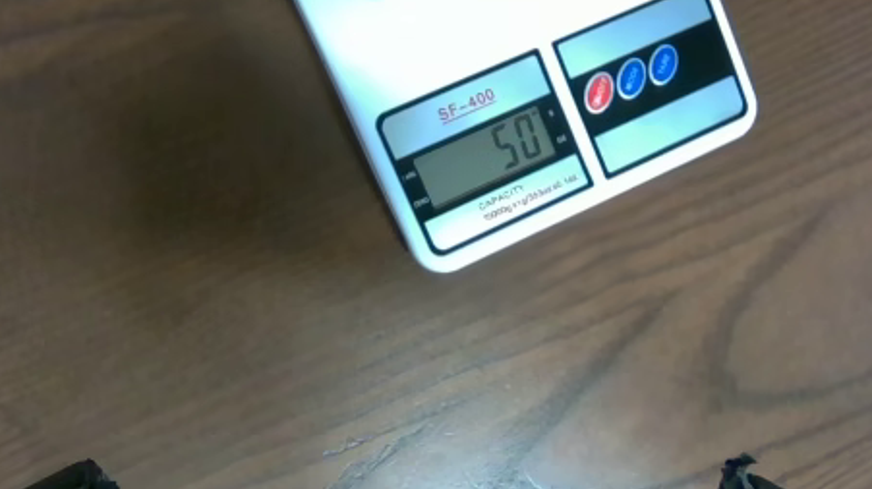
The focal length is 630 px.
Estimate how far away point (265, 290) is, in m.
0.24
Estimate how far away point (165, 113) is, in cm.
23.6
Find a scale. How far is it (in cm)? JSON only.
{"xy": [534, 58], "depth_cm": 23.2}
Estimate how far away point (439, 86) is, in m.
0.23
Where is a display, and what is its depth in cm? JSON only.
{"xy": [503, 149], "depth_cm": 23.1}
